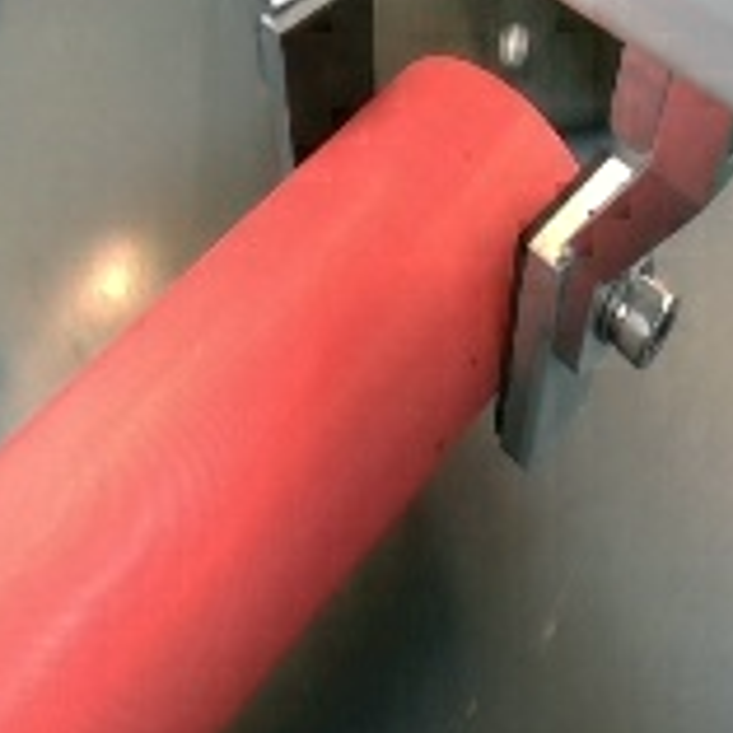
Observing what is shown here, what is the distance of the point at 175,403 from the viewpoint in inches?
4.46

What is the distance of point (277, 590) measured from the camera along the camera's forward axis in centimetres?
11.5

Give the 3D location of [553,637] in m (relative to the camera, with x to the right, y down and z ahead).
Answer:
(0.039, 0.042, 0.148)

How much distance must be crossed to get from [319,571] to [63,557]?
0.040m

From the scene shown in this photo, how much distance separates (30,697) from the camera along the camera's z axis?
0.098 m

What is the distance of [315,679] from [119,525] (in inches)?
2.32

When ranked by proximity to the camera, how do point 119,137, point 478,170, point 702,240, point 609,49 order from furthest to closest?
point 119,137
point 609,49
point 702,240
point 478,170

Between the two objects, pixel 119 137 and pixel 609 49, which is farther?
pixel 119 137

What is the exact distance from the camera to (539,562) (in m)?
0.157

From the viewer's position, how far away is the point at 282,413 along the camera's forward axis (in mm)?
115

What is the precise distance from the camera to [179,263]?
21.4cm

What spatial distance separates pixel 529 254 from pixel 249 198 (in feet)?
0.413

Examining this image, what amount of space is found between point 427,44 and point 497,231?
0.411 ft

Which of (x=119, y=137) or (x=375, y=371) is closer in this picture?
(x=375, y=371)

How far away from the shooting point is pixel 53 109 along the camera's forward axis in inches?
10.08

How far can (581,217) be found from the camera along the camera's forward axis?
11.5cm

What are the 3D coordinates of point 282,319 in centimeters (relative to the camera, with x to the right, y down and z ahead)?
(-1.4, -0.6, 12.0)

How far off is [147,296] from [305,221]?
94 mm

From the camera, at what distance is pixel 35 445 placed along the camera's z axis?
0.113m

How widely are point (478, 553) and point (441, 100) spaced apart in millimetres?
72

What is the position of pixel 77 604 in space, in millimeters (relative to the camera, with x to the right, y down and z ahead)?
(-40, 25, 102)

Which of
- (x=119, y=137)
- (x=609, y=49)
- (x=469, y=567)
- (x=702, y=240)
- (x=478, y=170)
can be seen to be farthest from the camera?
(x=119, y=137)

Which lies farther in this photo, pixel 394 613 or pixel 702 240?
pixel 702 240
